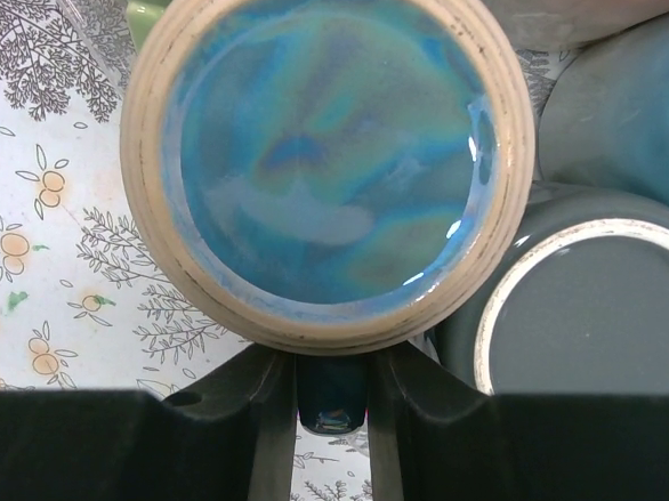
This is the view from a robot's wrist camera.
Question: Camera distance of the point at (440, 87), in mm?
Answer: 84 mm

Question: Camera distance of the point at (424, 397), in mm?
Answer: 75 mm

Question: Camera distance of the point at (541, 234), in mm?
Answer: 113 mm

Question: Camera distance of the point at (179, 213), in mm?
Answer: 89 mm

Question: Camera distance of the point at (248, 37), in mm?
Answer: 82 mm

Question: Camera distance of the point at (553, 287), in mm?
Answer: 116 mm

